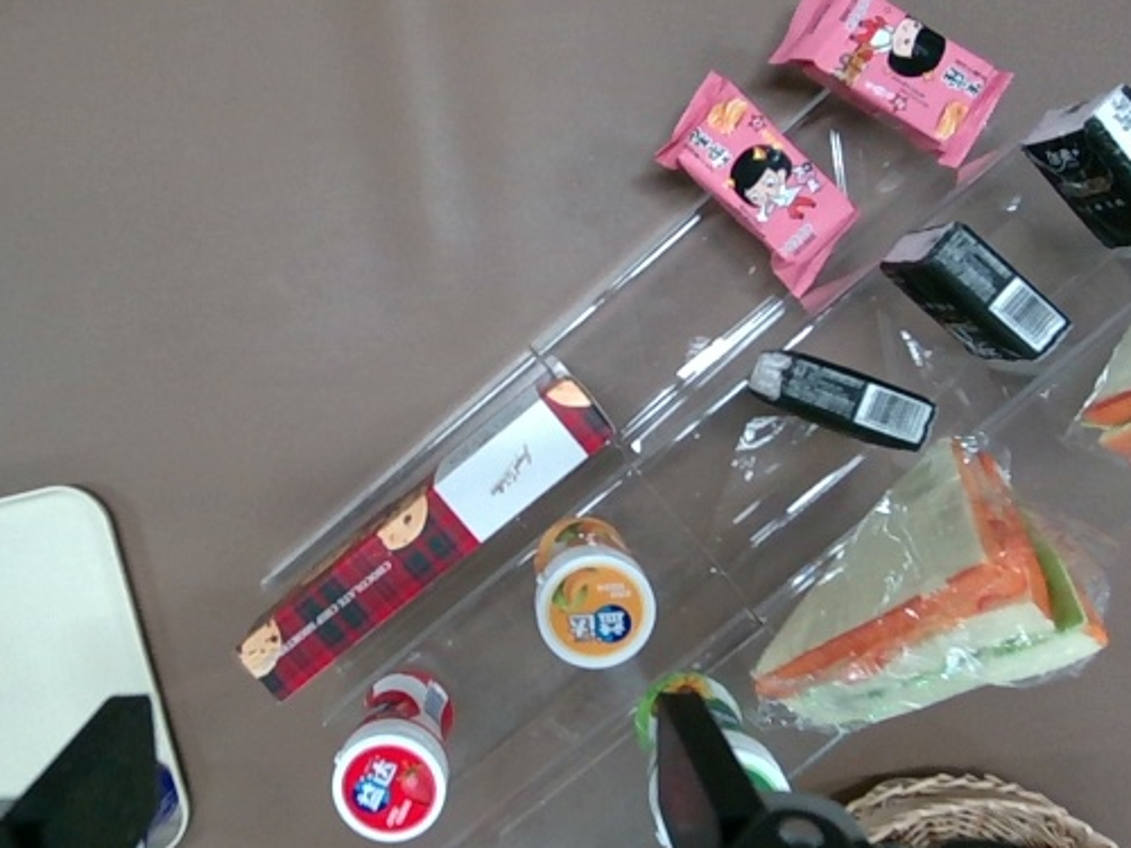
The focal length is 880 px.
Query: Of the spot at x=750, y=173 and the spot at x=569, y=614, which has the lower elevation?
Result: The spot at x=750, y=173
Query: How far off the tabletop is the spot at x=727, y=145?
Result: 2.6 in
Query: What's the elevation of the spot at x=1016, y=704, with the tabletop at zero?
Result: 0.0 in
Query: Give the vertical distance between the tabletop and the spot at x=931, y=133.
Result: 2.4 in
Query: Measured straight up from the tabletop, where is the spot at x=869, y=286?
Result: 0.0 in
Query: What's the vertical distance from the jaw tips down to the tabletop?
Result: 16.3 in
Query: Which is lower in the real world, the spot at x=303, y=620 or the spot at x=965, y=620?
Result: The spot at x=303, y=620
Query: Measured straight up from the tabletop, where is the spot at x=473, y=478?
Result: 4.4 in
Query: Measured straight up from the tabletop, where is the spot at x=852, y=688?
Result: 7.3 in
